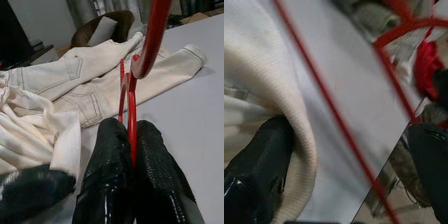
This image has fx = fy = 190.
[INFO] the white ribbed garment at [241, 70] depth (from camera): 8.4 cm
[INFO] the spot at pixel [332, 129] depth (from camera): 17.7 cm
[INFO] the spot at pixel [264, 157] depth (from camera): 6.3 cm
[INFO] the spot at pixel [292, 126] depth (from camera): 8.4 cm
